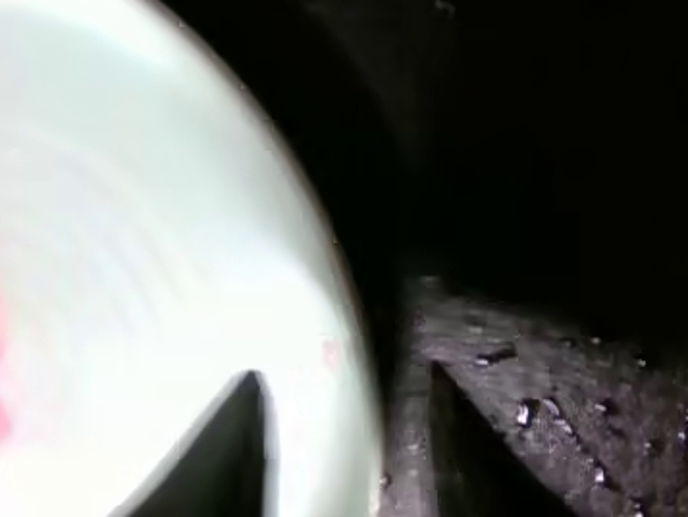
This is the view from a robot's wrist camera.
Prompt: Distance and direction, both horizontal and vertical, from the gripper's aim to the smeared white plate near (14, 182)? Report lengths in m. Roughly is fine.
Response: 0.07 m to the left and 0.02 m up, then it's aligned.

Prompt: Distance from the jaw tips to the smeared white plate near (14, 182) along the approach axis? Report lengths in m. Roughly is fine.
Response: Around 0.05 m forward.

